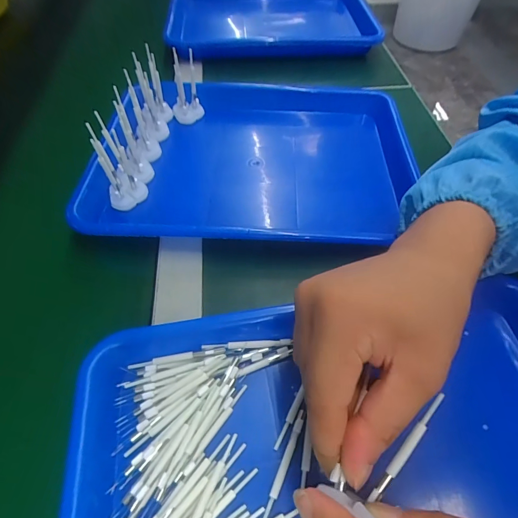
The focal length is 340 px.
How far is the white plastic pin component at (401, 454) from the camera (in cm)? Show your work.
Endpoints: (443, 394), (371, 502)
Real size ≈ 6.5 cm
Size in pixels = √((443 − 371)² + (502 − 394)²) = 130 px
Depth = focal length × real size ÷ size in pixels = 340 × 6.5 ÷ 130 = 17.0 cm
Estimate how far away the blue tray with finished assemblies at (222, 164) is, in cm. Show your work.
Endpoints: (89, 162), (419, 171)
Real size ≈ 35.5 cm
Size in pixels = √((419 − 89)² + (171 − 162)²) = 330 px
Depth = focal length × real size ÷ size in pixels = 340 × 35.5 ÷ 330 = 36.6 cm
